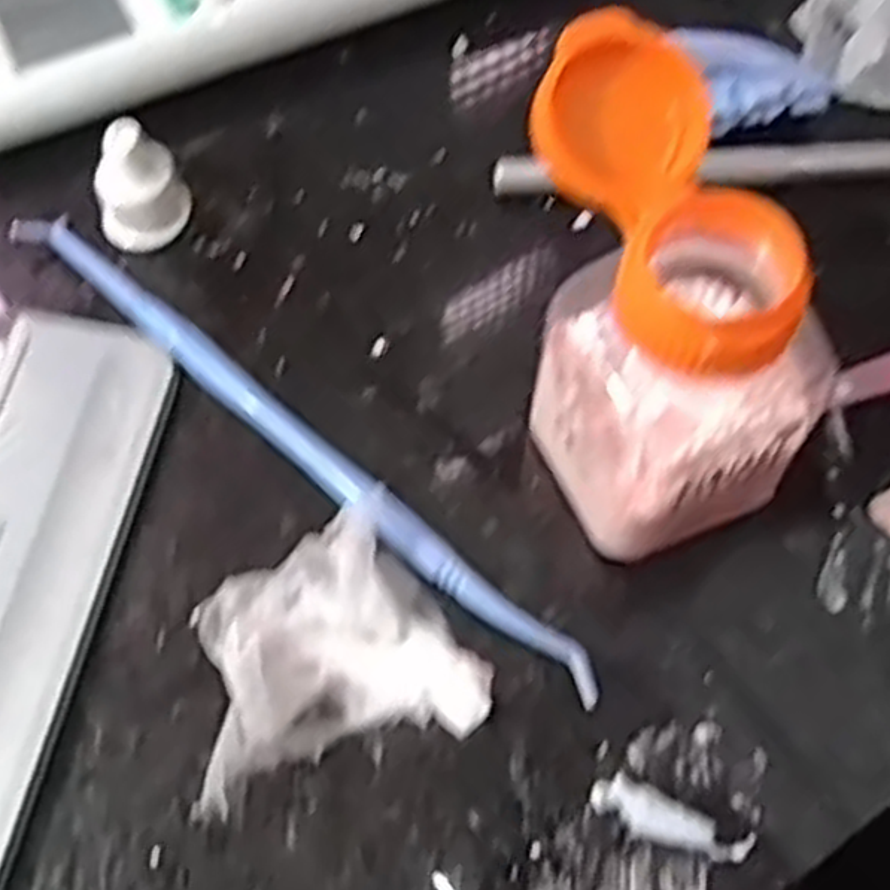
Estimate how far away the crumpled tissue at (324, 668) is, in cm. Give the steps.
Opposite edges: (193, 806), (492, 704)
True span: about 6.0 cm
Apparent span = sqrt((492 - 193)^2 + (806 - 704)^2) = 316 px
Focal length: about 1110 px
Distance from the camera = focal length * true span / apparent span = 1110 * 6.0 / 316 = 21.1 cm
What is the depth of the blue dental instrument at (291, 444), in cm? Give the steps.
Opposite edges: (27, 221), (598, 692)
True span: about 15.6 cm
Apparent span = sqrt((598 - 27)^2 + (692 - 221)^2) = 740 px
Distance from the camera = focal length * true span / apparent span = 1110 * 15.6 / 740 = 23.4 cm
